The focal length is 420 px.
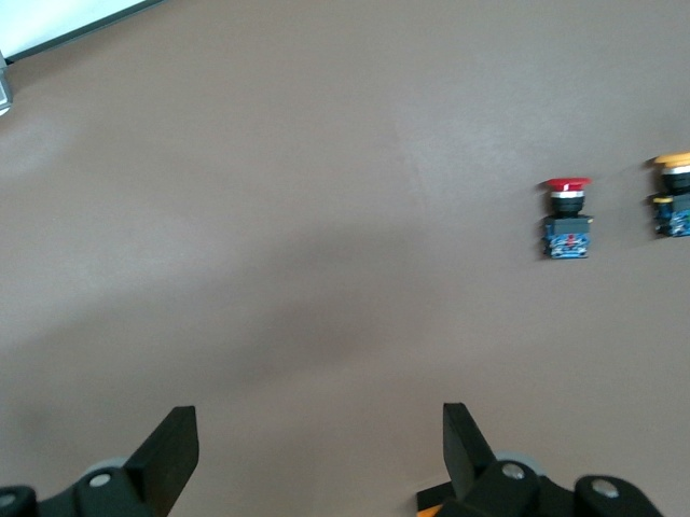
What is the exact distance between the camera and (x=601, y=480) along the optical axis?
0.097 meters

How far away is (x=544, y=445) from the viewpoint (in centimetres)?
45.8

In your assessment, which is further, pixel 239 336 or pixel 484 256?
pixel 239 336

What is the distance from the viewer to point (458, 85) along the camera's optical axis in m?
0.413

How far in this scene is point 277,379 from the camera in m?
0.480

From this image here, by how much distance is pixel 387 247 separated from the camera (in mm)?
445

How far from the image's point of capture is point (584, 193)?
0.416m

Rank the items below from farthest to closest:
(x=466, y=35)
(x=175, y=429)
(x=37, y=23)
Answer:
(x=37, y=23)
(x=466, y=35)
(x=175, y=429)

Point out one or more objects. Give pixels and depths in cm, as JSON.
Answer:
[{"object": "yellow-capped button", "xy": [671, 205], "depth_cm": 38.5}, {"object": "red-capped button", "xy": [564, 218], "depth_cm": 39.9}]

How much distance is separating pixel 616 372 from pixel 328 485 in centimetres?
34.6

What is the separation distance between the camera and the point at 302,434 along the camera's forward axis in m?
0.486

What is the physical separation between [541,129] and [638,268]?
173 millimetres

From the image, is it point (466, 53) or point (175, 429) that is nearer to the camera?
point (175, 429)

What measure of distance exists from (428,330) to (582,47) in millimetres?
317

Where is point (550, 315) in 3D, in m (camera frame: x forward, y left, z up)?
(0.437, -0.213, -0.058)

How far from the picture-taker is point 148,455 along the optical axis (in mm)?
116

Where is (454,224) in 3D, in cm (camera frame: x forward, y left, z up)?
(43.3, -11.1, 3.7)

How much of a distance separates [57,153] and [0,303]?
0.659 ft
